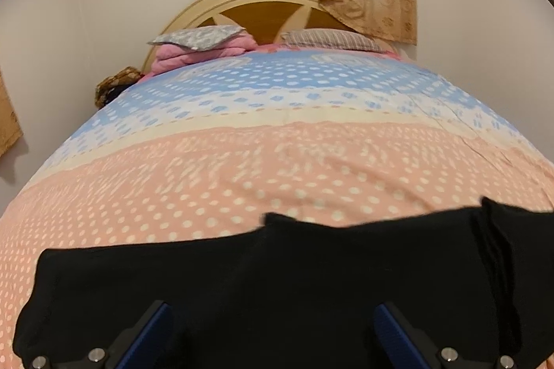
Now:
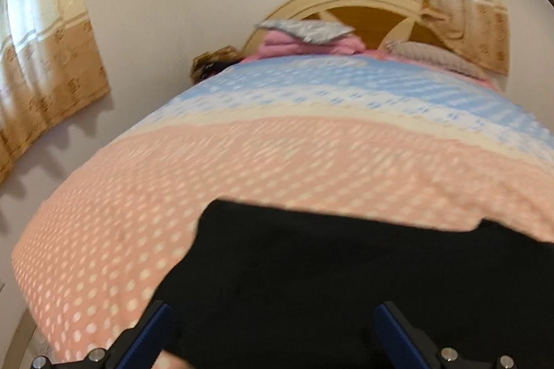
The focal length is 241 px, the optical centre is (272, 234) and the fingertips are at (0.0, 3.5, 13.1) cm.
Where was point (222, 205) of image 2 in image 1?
[45, 255]
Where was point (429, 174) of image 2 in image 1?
[234, 173]
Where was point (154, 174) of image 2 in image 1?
[32, 227]
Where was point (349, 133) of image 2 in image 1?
[175, 148]
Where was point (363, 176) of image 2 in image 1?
[164, 195]
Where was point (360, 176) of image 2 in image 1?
[162, 196]
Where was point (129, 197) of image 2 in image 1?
[17, 252]
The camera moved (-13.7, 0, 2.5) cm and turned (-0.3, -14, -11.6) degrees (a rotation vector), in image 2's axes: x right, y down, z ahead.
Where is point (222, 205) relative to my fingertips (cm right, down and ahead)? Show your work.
In image 1: (45, 255)
Lens distortion: too large to triangulate
Estimated depth ≈ 18.7 cm
Right of the camera = (x - centre x) · depth / focal length = (222 - 272) · 18.7 / 241 = -3.9 cm
Down from the camera = (y - centre y) · depth / focal length = (205 - 234) · 18.7 / 241 = -2.3 cm
From the fingertips = (right, down, depth) - fingertips = (-3.9, -2.3, 18.7) - (0.0, 3.5, 13.1) = (-3.9, -5.8, 5.6) cm
If I closed now, would that point be between the fingertips? no
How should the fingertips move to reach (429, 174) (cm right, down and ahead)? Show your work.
In image 1: (234, 173)
Lens distortion: too large to triangulate
Estimated depth ≈ 21.9 cm
Right of the camera ≈ 17.3 cm
Down from the camera ≈ -6.6 cm
From the fingertips = (right, down, depth) - fingertips = (17.3, -6.6, 21.9) - (0.0, 3.5, 13.1) = (17.3, -10.1, 8.8) cm
If I closed now, would that point be between the fingertips? no
